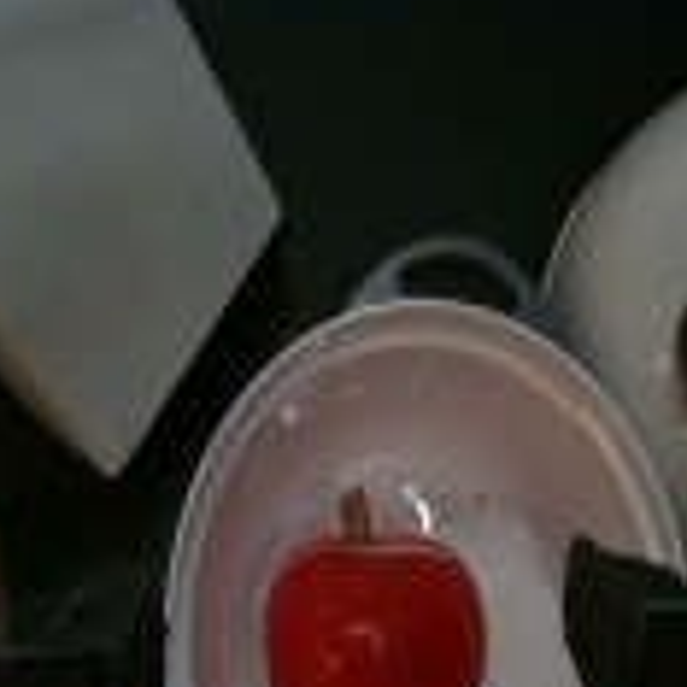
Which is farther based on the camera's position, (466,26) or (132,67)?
(466,26)

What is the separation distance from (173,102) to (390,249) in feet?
0.307

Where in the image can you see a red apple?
[384,672]

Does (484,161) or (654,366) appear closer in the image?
(654,366)

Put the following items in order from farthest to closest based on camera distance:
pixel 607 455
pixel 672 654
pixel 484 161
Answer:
pixel 484 161, pixel 607 455, pixel 672 654

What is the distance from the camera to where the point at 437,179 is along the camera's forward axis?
14.56 inches

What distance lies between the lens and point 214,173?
0.329 m

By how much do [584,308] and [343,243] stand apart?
0.094 m

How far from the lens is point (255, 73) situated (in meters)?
0.383

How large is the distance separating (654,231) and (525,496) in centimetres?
7.7

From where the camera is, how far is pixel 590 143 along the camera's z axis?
37.6 cm

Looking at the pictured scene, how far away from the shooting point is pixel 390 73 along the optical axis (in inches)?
15.14

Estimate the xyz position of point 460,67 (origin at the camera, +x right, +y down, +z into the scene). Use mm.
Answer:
(47, -82, 386)

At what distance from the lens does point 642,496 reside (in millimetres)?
282

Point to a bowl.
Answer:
[449,449]

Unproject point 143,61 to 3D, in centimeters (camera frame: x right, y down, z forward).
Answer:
(-6.5, -6.7, 30.5)

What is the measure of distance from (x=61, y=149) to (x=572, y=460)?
17.3 centimetres

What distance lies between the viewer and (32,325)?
11.21 inches

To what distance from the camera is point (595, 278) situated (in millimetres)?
316
